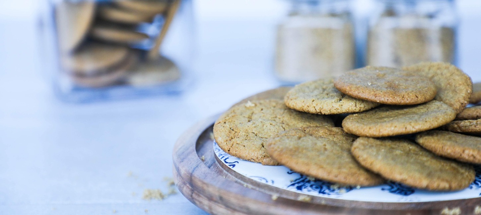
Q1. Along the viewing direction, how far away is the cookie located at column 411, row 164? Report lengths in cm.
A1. 38.6 cm.

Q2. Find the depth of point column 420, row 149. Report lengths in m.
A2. 0.409 m.

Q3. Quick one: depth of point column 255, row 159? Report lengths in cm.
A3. 43.1 cm.

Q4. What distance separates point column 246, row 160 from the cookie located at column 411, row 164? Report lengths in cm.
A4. 10.8 cm.

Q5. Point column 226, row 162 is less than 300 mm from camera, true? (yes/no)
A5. No.

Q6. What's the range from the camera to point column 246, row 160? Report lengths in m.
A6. 0.435 m.

